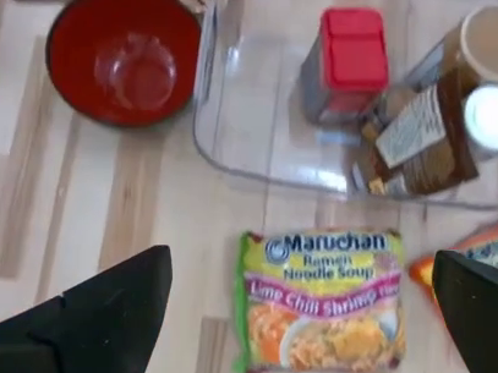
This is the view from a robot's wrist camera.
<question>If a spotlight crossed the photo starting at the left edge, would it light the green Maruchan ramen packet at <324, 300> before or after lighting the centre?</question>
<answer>After</answer>
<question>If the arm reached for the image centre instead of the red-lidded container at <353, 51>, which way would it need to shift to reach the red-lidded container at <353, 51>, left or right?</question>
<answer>Right</answer>
